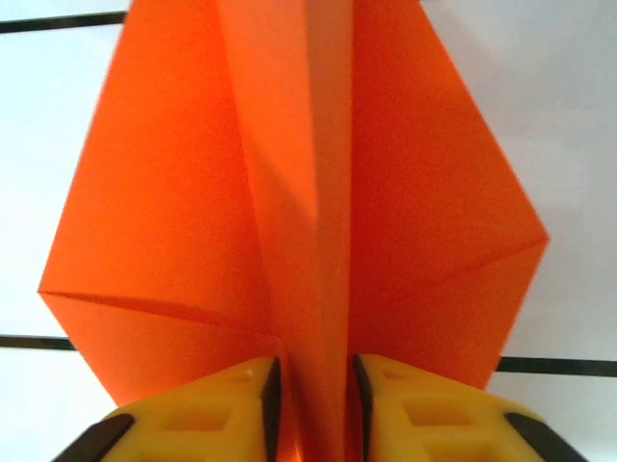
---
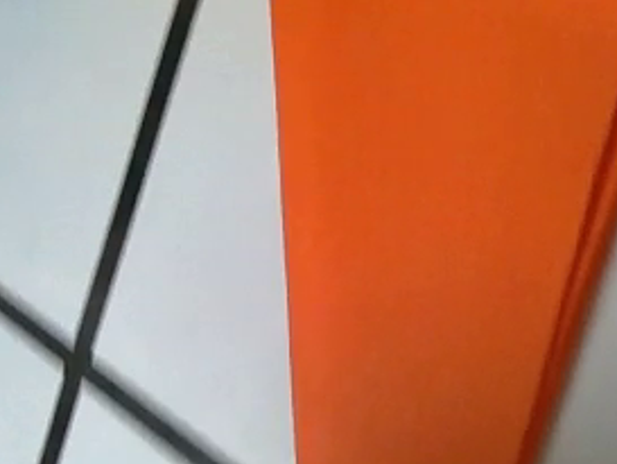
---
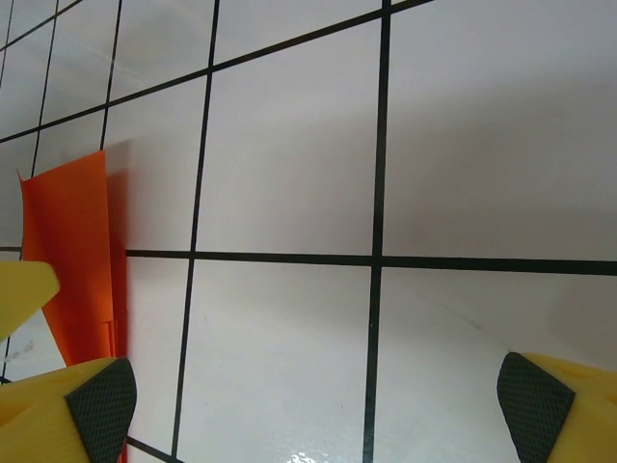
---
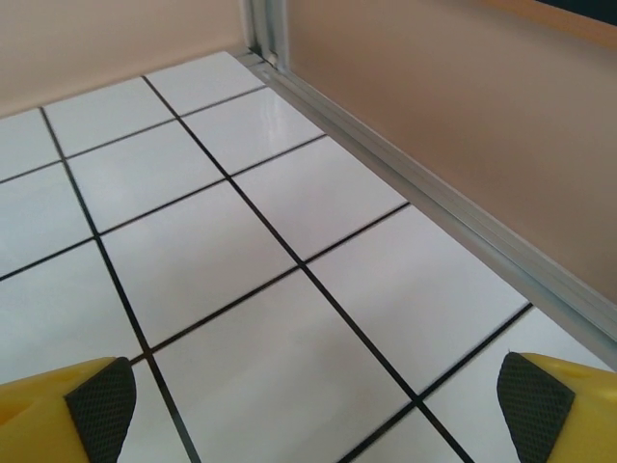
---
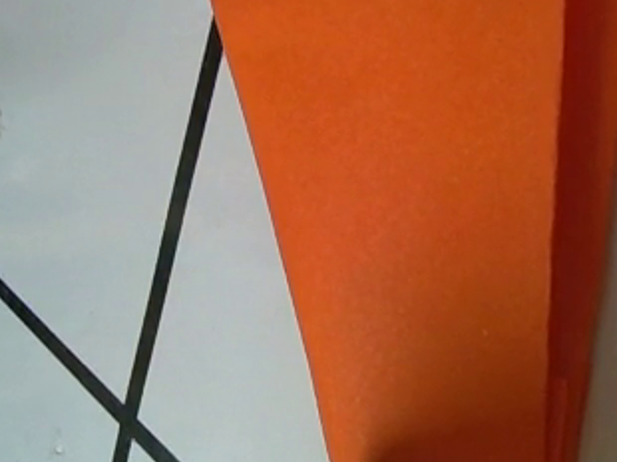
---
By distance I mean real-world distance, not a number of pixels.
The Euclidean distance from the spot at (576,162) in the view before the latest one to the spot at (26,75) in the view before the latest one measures 46.8 cm.
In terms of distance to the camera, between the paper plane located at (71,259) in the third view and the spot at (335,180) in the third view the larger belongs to the paper plane located at (71,259) in the third view.
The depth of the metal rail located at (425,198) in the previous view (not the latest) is 27.5 cm.
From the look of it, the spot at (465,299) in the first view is 9.6 cm from the camera.
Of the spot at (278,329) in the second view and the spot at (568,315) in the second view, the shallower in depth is the spot at (568,315) in the second view.
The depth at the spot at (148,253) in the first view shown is 9.1 cm.
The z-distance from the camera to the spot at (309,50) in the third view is 17.0 cm.
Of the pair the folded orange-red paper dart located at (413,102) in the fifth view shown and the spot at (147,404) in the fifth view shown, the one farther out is the spot at (147,404) in the fifth view shown.
